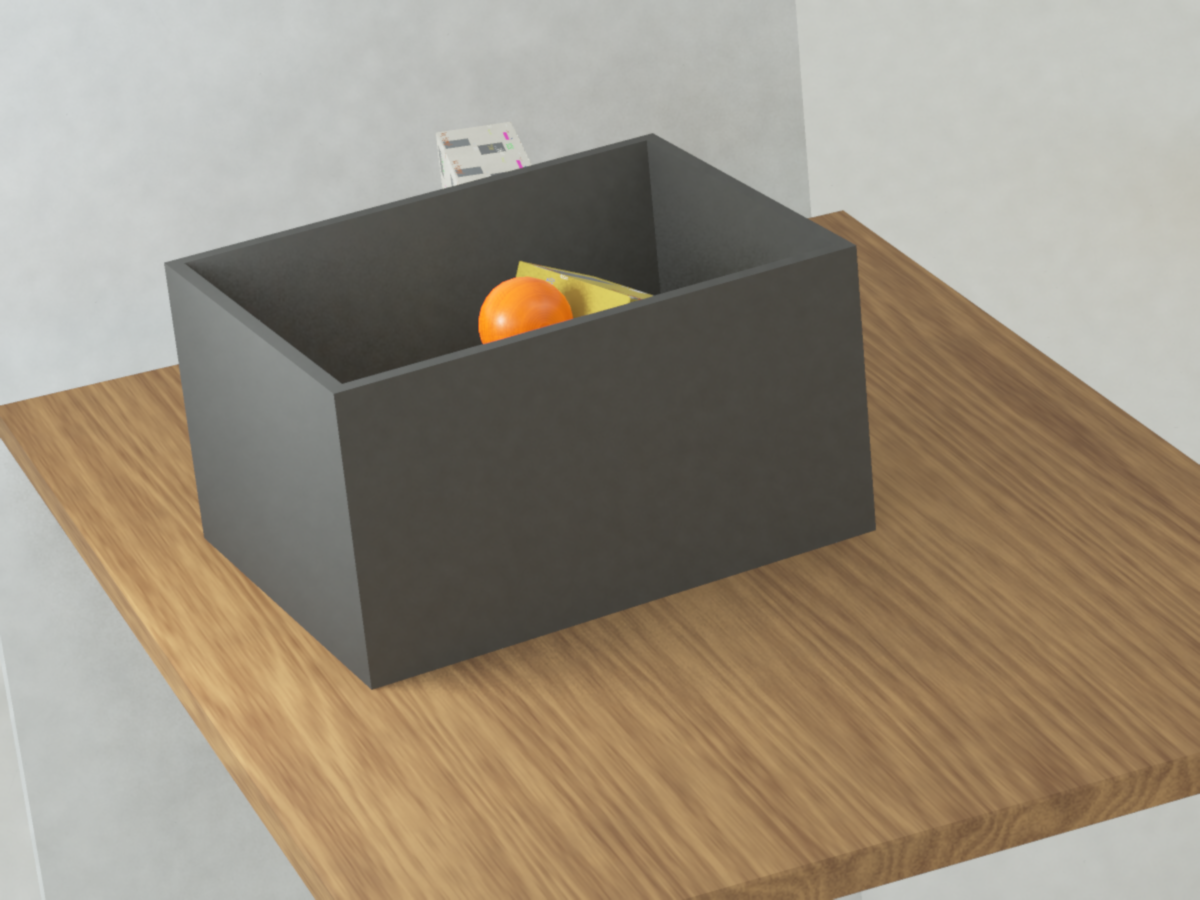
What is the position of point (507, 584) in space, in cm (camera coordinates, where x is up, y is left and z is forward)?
(-9.2, 6.3, 273.4)

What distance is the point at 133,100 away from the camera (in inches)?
129.19

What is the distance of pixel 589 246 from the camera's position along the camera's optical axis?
9.900 ft

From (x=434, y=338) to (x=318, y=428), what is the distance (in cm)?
32.9

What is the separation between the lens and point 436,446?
2.671 m

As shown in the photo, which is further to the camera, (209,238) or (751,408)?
(209,238)

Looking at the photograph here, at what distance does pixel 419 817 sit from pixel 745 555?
386mm

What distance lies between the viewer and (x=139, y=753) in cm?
349.8

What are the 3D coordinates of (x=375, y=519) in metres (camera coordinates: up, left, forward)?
(-0.046, 0.150, 2.667)

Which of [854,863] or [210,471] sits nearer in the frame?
[854,863]

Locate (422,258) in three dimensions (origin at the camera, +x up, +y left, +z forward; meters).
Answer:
(0.142, 0.131, 2.953)

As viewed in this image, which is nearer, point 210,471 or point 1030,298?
point 210,471

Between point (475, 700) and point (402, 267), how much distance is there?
16.03 inches

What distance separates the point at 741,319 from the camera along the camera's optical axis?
2752 millimetres

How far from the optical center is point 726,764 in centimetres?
257.1

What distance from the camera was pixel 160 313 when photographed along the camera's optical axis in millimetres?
3358

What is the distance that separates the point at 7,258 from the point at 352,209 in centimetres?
29.9

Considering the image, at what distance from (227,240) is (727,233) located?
59.1cm

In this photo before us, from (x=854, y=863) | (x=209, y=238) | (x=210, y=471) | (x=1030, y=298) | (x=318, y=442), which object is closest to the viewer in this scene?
(x=854, y=863)

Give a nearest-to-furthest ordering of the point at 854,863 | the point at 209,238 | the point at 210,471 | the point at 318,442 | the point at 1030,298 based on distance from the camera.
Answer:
the point at 854,863 → the point at 318,442 → the point at 210,471 → the point at 209,238 → the point at 1030,298

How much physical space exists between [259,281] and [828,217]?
70.4cm

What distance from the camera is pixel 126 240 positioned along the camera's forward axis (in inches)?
130.82

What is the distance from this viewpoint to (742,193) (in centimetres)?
288.9
